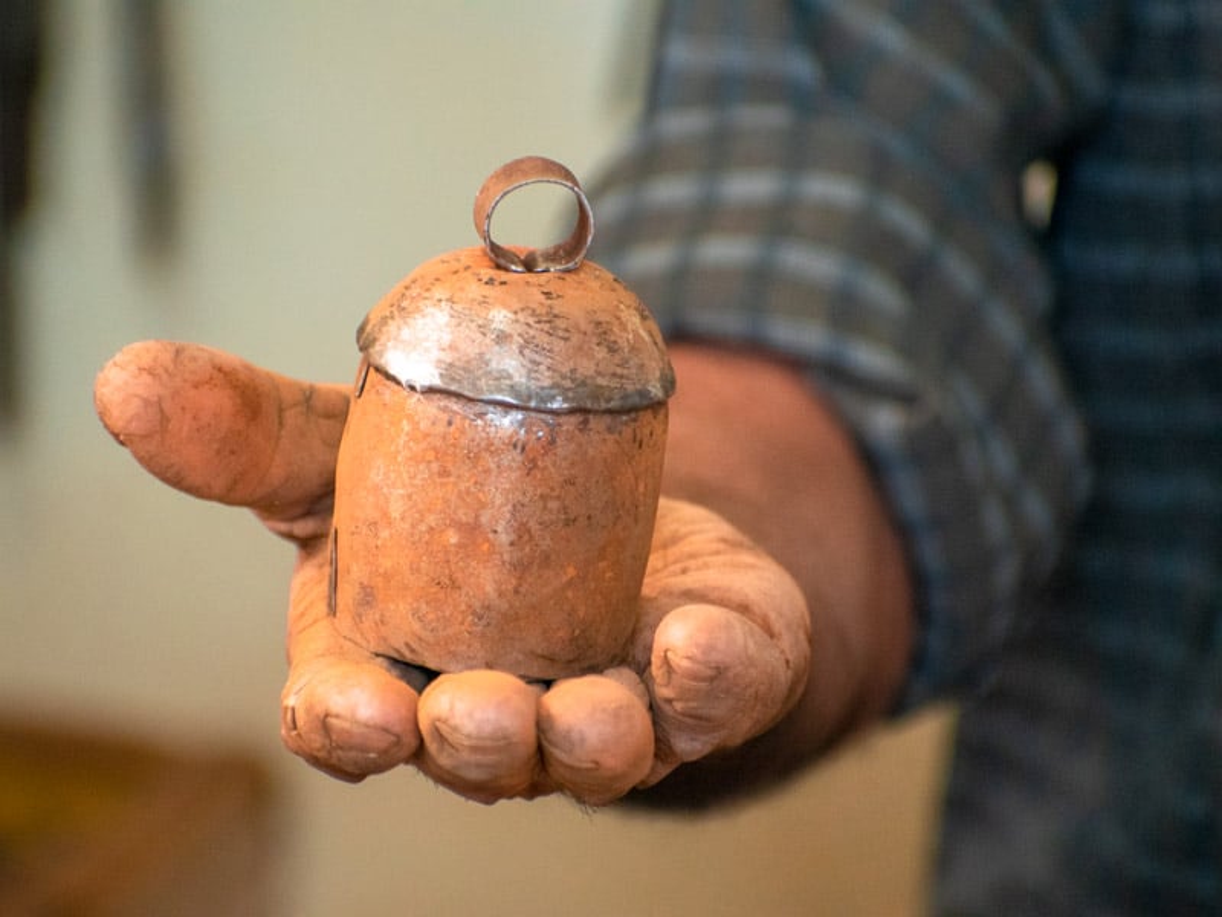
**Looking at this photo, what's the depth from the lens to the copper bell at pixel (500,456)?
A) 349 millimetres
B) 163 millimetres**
A)

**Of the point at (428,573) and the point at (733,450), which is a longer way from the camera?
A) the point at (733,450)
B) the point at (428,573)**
A)

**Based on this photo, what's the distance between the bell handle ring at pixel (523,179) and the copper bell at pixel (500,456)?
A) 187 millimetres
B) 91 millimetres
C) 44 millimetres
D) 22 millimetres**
C)

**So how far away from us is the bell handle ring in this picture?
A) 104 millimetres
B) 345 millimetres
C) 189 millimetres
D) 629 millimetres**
B)

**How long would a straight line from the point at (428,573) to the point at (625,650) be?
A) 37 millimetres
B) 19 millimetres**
A)

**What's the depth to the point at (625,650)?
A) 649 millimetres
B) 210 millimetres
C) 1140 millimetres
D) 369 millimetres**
D)

